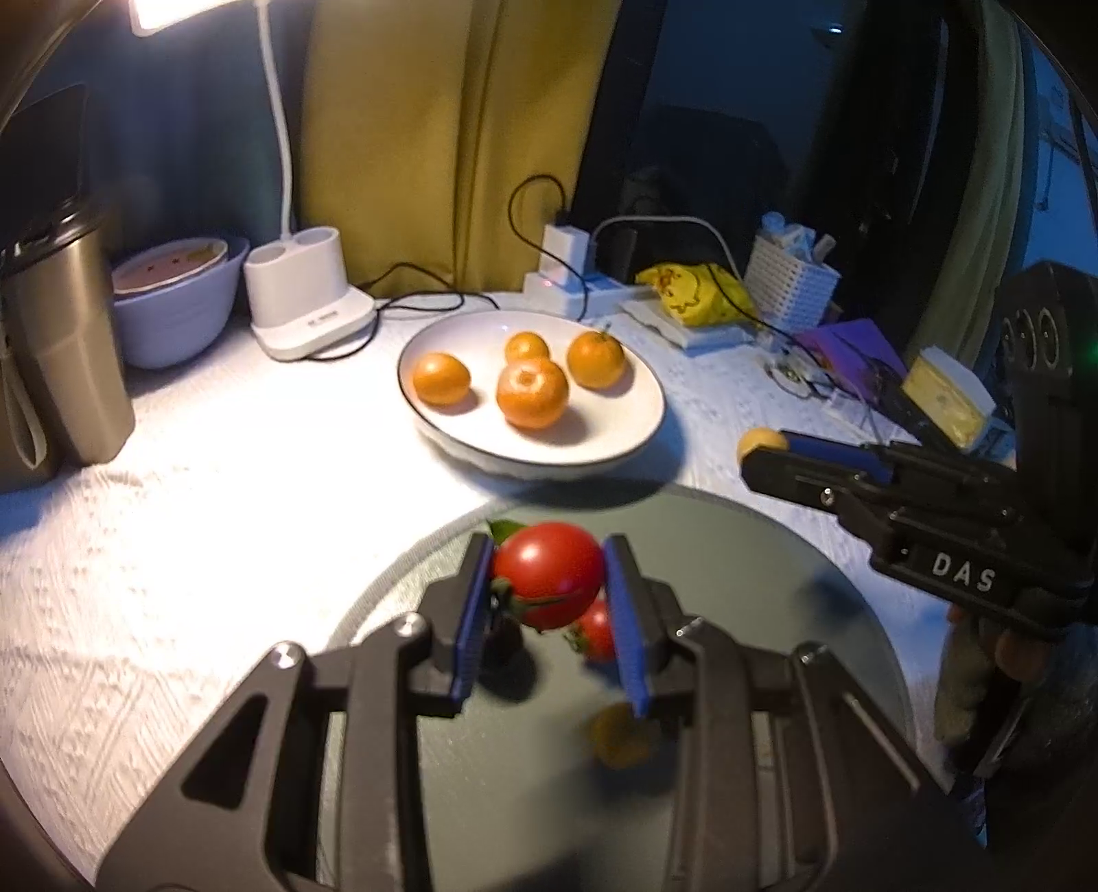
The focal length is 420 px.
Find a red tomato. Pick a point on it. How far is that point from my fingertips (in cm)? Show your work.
Where the fingertips would meet: at (545, 553), depth: about 13.1 cm
Red tomato: at (550, 565), depth: about 10.3 cm
Ahead = object depth - fingertip depth = 10.3 - 13.1 = -2.8 cm
Right of the fingertips: about 0.1 cm
Down from the fingertips: about -0.4 cm
Straight-line distance = sqrt(ahead^2 + right^2 + down^2) = sqrt((-2.8)^2 + 0.1^2 + (-0.4)^2) = 2.8 cm
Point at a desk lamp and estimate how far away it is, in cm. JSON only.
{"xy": [307, 311], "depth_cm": 30.4}
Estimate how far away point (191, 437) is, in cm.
20.1
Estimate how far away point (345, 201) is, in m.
0.299
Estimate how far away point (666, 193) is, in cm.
49.0
